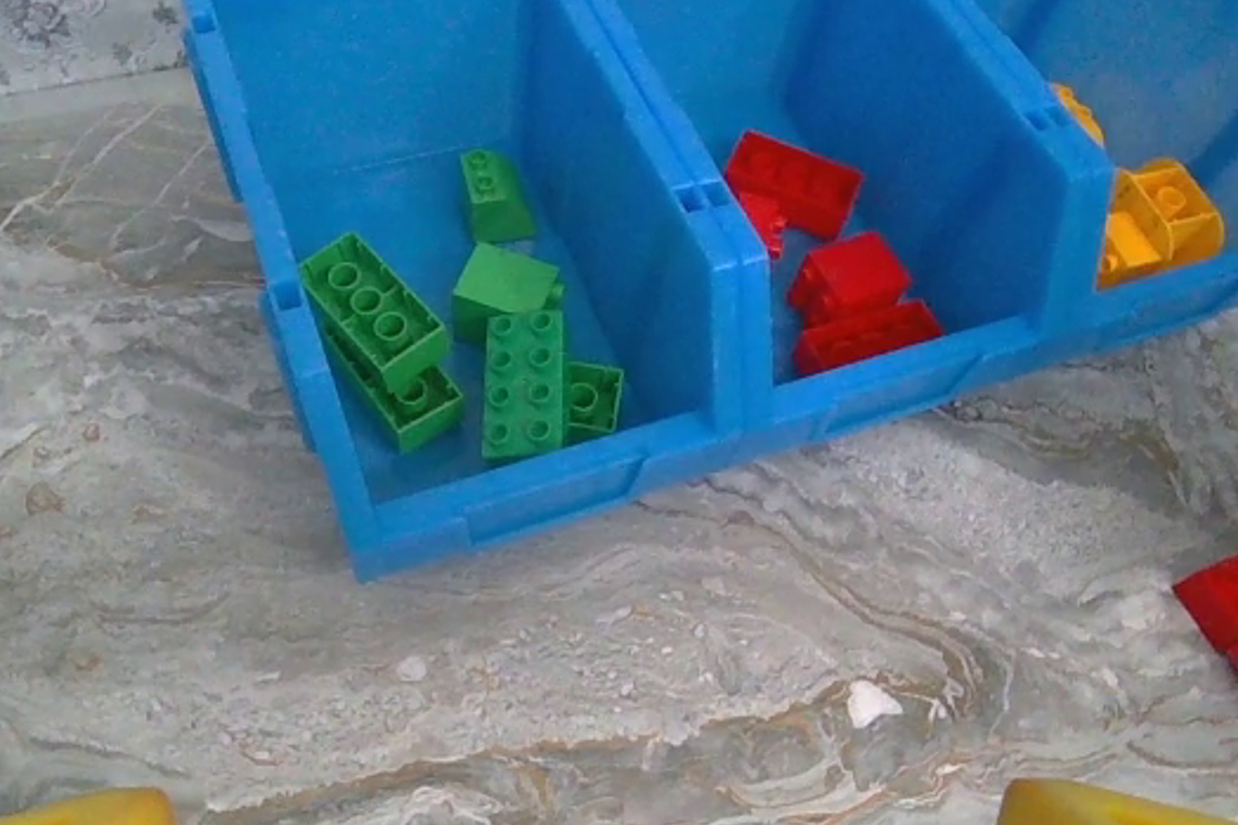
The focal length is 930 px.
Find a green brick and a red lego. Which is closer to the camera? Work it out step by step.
Green brick: pixel (376, 315), depth: about 37.1 cm
Red lego: pixel (849, 275), depth: about 41.9 cm
Depths: 37.1 < 41.9
Answer: green brick
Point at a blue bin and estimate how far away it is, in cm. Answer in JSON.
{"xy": [608, 50], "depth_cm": 35.7}
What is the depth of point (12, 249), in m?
0.430
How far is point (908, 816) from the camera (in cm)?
34.6
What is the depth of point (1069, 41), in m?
0.499
